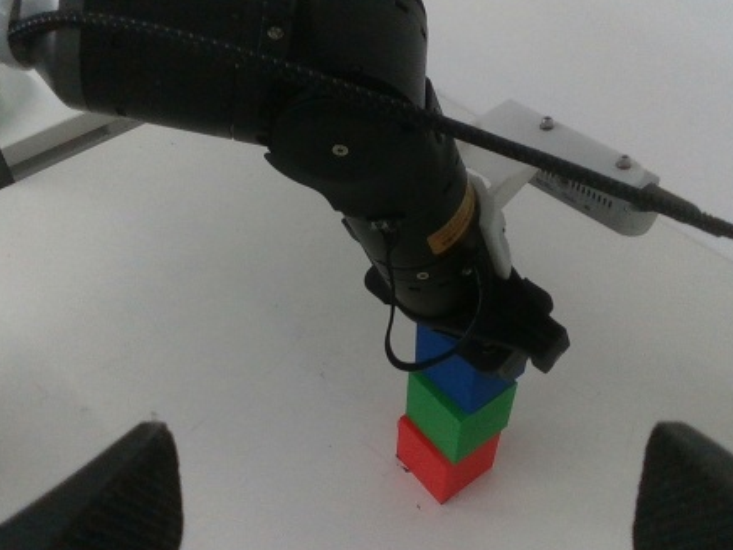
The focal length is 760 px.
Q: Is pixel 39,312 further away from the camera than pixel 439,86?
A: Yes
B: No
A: B
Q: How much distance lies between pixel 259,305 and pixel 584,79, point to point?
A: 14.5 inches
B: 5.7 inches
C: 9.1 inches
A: A
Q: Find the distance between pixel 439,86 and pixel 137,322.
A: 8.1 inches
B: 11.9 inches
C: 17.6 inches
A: C
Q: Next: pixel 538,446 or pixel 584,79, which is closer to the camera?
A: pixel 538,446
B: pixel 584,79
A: A
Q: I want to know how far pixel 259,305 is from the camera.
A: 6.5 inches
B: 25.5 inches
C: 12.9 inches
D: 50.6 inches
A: B
